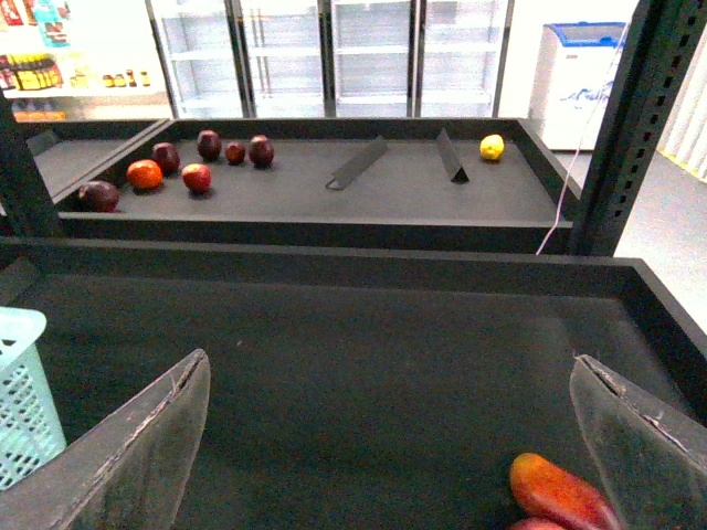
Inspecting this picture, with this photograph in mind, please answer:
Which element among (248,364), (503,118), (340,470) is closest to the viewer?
(340,470)

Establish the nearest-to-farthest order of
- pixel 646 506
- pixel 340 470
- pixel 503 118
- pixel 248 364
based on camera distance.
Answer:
1. pixel 646 506
2. pixel 340 470
3. pixel 248 364
4. pixel 503 118

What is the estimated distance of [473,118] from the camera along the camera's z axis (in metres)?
1.44

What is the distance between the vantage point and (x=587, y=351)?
651 mm

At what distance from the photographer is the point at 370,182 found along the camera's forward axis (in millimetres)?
1188

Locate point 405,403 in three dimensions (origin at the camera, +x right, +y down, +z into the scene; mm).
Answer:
(69, 178, 587)

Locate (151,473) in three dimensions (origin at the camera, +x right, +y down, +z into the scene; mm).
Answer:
(-35, 35, 75)

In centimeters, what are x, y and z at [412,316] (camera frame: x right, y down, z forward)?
(9.7, 7.6, 72.8)

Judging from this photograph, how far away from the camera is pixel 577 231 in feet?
2.56

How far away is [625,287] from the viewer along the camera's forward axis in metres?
0.73

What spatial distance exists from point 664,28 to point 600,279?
0.37 m

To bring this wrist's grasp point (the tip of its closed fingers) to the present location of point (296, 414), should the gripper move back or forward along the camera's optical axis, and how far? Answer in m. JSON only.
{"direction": "forward", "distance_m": 0.475}

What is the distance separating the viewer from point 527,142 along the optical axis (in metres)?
1.31

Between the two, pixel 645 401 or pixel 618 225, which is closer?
pixel 645 401

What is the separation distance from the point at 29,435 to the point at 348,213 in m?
0.74

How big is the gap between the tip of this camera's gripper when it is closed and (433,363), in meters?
0.56

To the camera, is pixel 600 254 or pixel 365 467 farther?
pixel 600 254

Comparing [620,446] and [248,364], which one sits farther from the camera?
[248,364]

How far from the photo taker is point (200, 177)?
1147mm

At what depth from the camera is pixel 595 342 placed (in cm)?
66.6

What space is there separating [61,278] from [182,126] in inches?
33.61

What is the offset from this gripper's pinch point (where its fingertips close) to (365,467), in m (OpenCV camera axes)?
(0.005, 0.208, 0.412)

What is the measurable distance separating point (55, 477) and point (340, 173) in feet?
3.88

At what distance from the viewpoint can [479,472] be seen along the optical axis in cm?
49.7

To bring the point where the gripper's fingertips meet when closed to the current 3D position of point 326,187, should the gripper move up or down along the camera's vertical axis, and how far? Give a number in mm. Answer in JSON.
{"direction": "up", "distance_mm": 243}

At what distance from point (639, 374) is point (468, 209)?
53.7 cm

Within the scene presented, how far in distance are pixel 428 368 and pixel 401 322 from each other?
10.0 cm
